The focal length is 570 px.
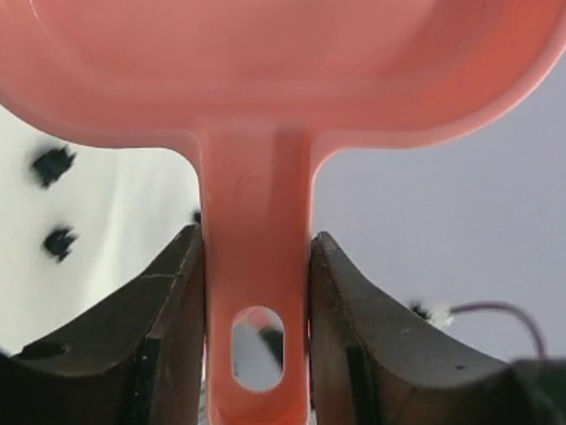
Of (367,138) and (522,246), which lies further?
(522,246)

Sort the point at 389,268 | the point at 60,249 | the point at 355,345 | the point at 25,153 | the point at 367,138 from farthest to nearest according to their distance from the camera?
the point at 389,268 → the point at 60,249 → the point at 25,153 → the point at 367,138 → the point at 355,345

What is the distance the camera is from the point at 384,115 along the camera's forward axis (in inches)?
5.35

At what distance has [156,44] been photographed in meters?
0.144

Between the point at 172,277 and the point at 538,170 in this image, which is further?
the point at 538,170

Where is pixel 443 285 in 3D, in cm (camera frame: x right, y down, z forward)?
(25.1, 11.3, 92.4)

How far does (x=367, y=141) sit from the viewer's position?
0.427 ft

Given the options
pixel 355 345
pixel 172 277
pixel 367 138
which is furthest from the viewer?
pixel 367 138

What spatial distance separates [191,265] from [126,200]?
2.115 feet

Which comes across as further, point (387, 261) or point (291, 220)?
point (387, 261)

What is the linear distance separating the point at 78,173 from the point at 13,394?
2.105 ft

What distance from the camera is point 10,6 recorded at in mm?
134

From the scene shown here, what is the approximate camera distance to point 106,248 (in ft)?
2.318

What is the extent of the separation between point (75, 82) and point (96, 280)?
0.595 m

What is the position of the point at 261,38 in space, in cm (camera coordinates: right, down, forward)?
(-0.6, -4.5, 14.5)

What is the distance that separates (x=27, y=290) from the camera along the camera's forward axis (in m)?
0.596

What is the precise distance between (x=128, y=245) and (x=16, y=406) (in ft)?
2.381

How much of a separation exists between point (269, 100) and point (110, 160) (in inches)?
23.25

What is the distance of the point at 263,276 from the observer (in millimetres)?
134

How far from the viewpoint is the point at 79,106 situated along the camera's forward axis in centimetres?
13.3

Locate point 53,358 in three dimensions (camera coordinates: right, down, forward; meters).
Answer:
(-0.028, 0.018, 0.070)

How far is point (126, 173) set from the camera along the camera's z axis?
72.6cm
